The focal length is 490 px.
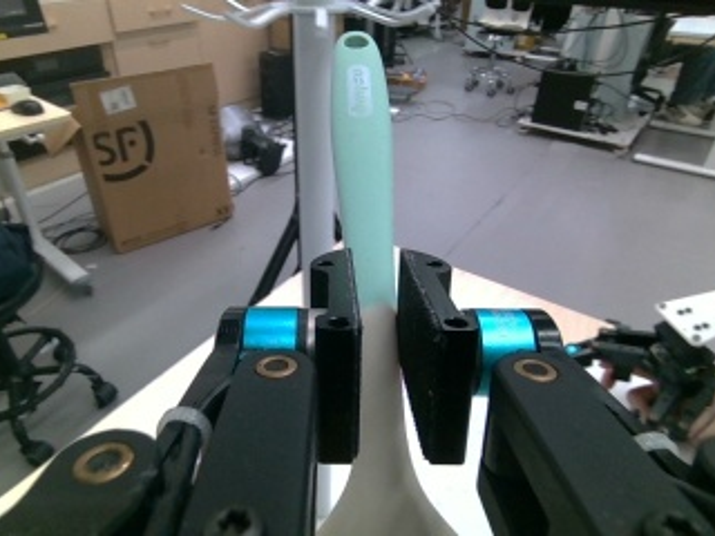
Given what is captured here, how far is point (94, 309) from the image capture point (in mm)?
1644

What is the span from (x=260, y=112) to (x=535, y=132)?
6.167ft

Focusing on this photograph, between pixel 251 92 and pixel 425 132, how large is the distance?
48.51 inches

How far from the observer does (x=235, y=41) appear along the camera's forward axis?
3.061m

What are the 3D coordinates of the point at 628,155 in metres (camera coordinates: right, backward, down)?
(1.673, -3.090, -0.699)

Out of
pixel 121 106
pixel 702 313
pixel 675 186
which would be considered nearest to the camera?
pixel 702 313

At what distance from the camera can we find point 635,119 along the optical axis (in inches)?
136.21

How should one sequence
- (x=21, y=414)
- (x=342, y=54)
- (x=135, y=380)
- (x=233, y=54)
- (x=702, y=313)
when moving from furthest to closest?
1. (x=233, y=54)
2. (x=135, y=380)
3. (x=21, y=414)
4. (x=702, y=313)
5. (x=342, y=54)

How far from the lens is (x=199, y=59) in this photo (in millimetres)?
2902

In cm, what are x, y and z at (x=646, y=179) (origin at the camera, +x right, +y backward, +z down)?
(161.1, -279.6, -49.4)

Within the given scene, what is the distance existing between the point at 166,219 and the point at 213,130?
41.9cm

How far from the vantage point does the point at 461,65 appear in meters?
4.877

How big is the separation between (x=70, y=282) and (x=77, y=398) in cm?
50.2

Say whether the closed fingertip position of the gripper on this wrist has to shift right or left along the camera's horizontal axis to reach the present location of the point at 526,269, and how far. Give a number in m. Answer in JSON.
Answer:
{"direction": "right", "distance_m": 0.680}

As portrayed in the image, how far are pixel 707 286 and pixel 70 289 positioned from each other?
2.436 metres

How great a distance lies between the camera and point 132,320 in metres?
1.614

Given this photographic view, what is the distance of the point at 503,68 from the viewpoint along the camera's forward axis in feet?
15.123

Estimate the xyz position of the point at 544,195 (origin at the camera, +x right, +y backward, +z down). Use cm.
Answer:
(96.8, -258.7, -37.9)

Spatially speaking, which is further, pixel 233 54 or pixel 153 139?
pixel 233 54

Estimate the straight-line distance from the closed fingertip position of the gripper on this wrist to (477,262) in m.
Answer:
1.990

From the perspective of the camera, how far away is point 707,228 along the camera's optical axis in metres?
2.359

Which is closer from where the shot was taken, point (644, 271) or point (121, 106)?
point (121, 106)

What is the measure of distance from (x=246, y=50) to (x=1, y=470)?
280.3 centimetres

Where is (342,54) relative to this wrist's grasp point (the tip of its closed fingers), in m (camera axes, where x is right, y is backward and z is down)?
(-0.007, -0.037, -0.074)

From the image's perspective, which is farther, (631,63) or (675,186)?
(631,63)

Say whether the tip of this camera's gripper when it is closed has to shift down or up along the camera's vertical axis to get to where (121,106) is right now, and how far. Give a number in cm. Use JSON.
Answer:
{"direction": "up", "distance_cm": 57.9}

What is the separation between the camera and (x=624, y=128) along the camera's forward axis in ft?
10.785
